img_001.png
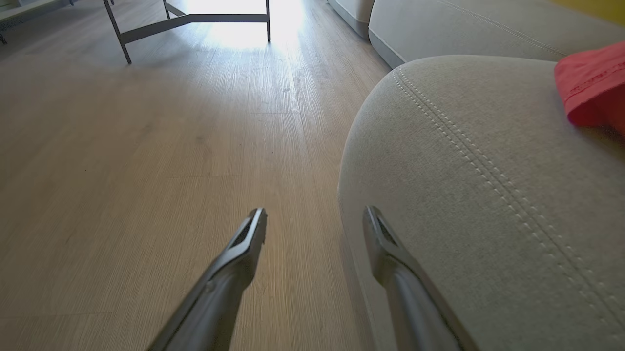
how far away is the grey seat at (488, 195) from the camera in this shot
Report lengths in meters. 0.134
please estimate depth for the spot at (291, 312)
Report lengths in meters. 0.374
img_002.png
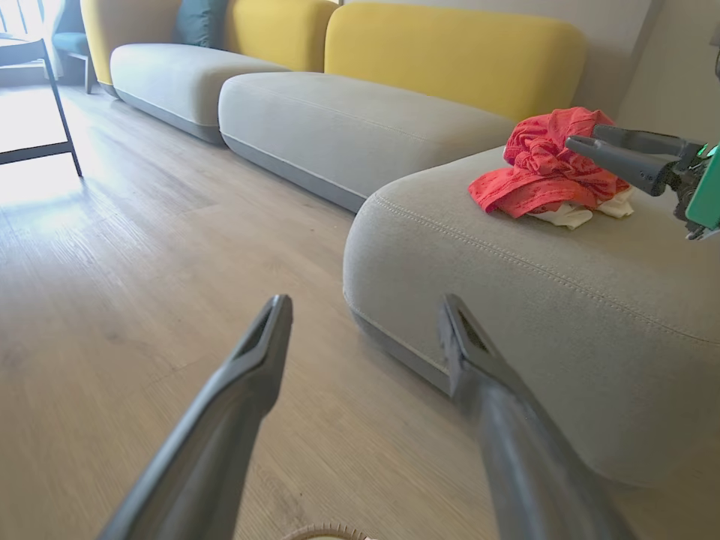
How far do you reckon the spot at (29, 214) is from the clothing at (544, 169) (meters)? 1.350
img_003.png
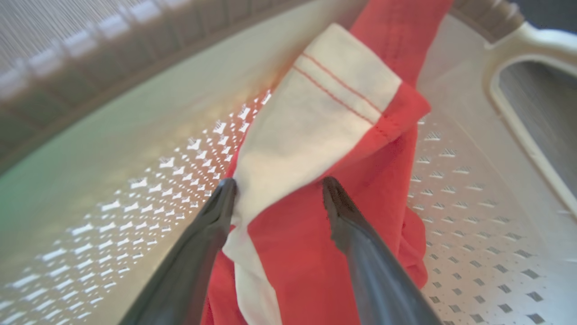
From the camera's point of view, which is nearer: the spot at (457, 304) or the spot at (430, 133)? spot at (430, 133)
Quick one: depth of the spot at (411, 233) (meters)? 0.158
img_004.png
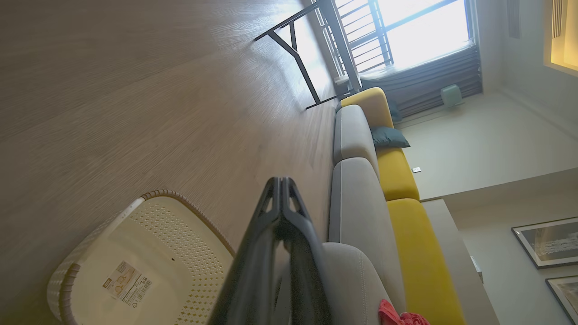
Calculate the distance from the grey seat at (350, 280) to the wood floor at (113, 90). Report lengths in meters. 0.820
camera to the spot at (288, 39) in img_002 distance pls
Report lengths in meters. 1.801
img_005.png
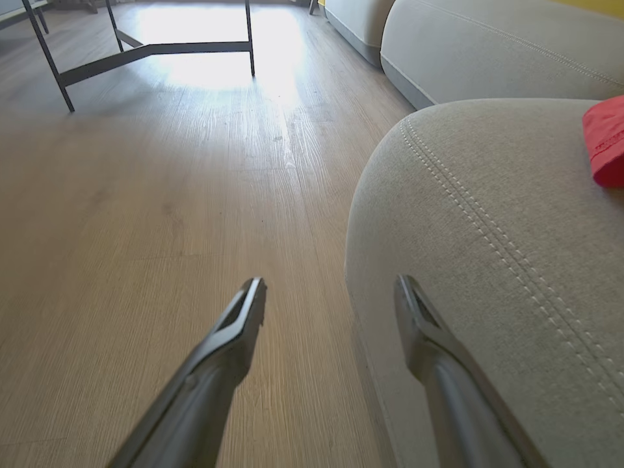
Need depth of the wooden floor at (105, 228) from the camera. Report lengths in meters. 0.663
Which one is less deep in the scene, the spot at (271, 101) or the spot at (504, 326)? spot at (504, 326)
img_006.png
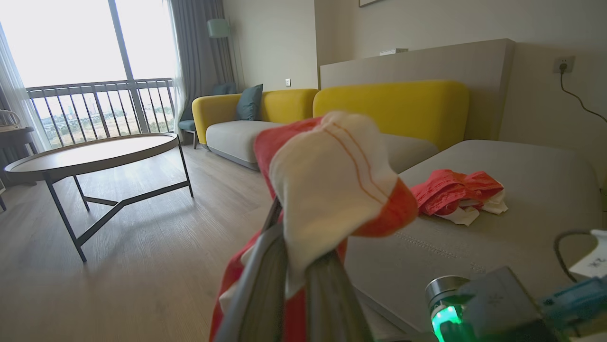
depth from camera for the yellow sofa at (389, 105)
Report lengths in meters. 1.460
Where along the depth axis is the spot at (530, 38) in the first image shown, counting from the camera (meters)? 0.464
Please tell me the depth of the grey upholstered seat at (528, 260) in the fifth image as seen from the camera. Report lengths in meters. 0.147
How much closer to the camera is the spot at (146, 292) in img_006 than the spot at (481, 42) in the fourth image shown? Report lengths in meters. 1.789
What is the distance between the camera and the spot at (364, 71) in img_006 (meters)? 1.864
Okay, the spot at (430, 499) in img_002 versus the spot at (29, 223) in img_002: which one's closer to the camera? spot at (430, 499) in img_002
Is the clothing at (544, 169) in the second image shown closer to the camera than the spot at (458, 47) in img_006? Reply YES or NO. YES
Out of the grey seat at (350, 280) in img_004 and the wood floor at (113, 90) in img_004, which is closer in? wood floor
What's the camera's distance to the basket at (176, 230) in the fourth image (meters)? 0.460
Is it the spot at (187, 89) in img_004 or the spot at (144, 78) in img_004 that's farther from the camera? spot at (187, 89) in img_004
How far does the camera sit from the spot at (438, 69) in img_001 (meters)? 0.217
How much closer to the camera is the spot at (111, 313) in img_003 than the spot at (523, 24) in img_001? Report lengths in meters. 0.333
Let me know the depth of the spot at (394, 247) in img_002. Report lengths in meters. 0.573
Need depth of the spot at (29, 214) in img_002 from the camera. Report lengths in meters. 1.073
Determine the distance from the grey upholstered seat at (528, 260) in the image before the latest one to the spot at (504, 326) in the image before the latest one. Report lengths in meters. 0.033
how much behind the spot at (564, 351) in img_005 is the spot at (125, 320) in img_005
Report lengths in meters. 0.386
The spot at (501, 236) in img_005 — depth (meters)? 0.161
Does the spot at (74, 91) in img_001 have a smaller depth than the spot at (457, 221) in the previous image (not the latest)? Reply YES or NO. NO
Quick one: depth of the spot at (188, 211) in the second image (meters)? 1.173
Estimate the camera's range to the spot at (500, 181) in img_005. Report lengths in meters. 0.184
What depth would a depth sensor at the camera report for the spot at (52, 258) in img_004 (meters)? 0.339
